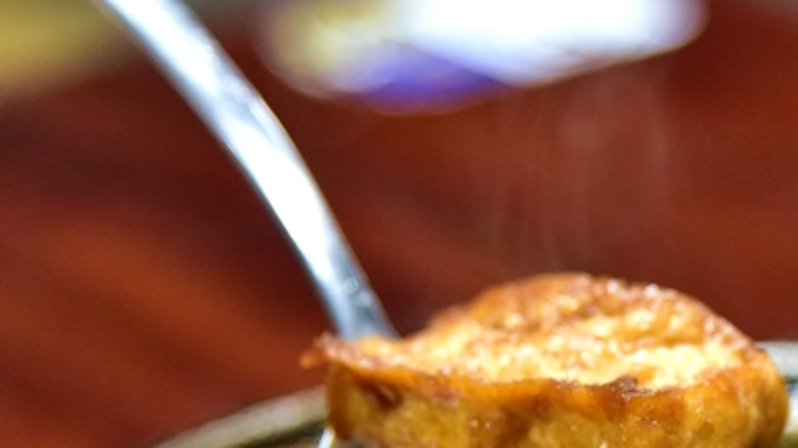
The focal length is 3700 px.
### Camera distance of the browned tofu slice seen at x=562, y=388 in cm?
45.0

